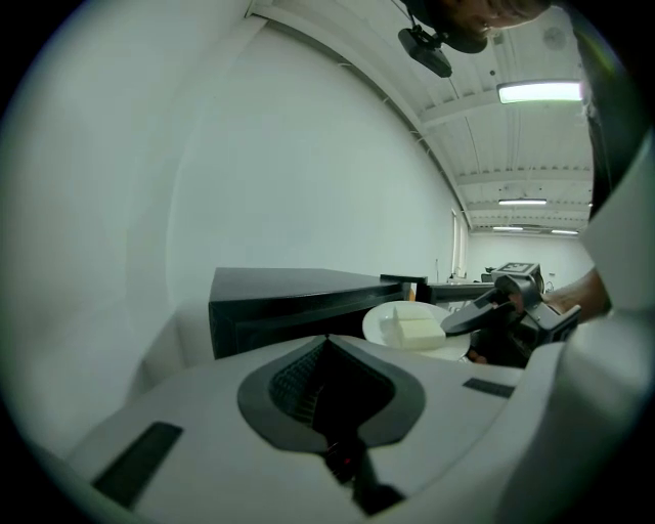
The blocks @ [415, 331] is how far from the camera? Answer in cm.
15.6 centimetres.
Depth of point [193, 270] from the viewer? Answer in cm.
43.4 centimetres.
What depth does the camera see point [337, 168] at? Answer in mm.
796 millimetres.
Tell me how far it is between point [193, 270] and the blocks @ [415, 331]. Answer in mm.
628 millimetres.
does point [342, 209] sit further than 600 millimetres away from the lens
Yep.
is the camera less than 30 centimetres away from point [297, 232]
Nope.
